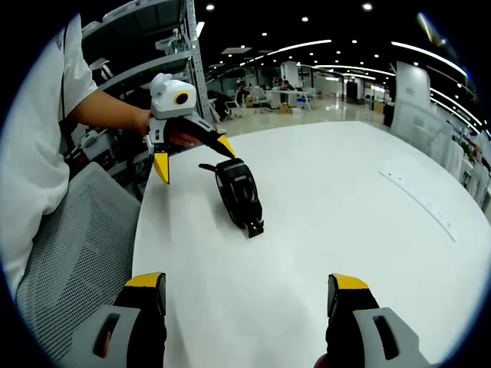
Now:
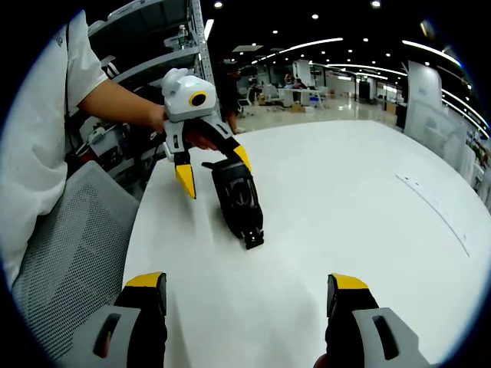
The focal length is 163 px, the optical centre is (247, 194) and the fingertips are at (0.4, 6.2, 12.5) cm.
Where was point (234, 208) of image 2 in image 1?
[238, 202]
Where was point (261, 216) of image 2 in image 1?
[261, 208]
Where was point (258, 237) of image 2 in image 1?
[259, 226]
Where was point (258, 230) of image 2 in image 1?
[258, 221]
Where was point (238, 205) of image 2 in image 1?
[242, 198]
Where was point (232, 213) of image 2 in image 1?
[237, 207]
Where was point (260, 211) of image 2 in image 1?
[259, 204]
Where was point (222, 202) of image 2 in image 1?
[224, 199]
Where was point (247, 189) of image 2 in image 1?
[249, 185]
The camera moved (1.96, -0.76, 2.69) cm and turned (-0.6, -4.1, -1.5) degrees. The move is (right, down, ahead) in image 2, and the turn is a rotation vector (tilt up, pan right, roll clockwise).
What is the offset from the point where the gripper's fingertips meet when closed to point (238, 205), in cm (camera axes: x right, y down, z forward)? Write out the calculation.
Match in image 1: (242, 198)
Lens distortion: small
Without the rotation = (242, 198) rotated by (0.6, 4.1, 1.5) degrees = (254, 196)
Disparity in x = 254 - 238 = 16 px
Pixels from centre = 254 - 247 = 7 px
Depth = (focal length * move right - pixels from centre * move ahead) / disparity = (163 * 1.96 - 7 * 2.69) / 16 = (319.48 - 18.83) / 16 = 300.65 / 16 = 18.8 cm
Right of the camera = (x - centre x) * depth / focal length = (238 - 247) * 18.8 / 163 = -1.0 cm
Down from the camera = (y - centre y) * depth / focal length = (205 - 194) * 18.8 / 163 = 1.3 cm
Offset = (right, down, depth) - fingertips = (-1.0, 1.3, 18.8) - (0.4, 6.2, 12.5) = (-1.4, -4.9, 6.3) cm
Is that point where the fingertips would close? no
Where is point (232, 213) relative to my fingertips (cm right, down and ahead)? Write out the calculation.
Match in image 1: (237, 207)
Lens distortion: small
Without the rotation = (237, 207) rotated by (0.6, 4.1, 1.5) degrees = (248, 205)
Disparity in x = 248 - 232 = 16 px
Pixels from centre = 248 - 247 = 1 px
Depth = (focal length * move right - pixels from centre * move ahead) / disparity = (163 * 1.96 - 1 * 2.69) / 16 = (319.48 - 2.69) / 16 = 316.79 / 16 = 19.8 cm
Right of the camera = (x - centre x) * depth / focal length = (232 - 247) * 19.8 / 163 = -1.8 cm
Down from the camera = (y - centre y) * depth / focal length = (213 - 194) * 19.8 / 163 = 2.3 cm
Offset = (right, down, depth) - fingertips = (-1.8, 2.3, 19.8) - (0.4, 6.2, 12.5) = (-2.2, -3.9, 7.3) cm
Is that point where the fingertips would close? no
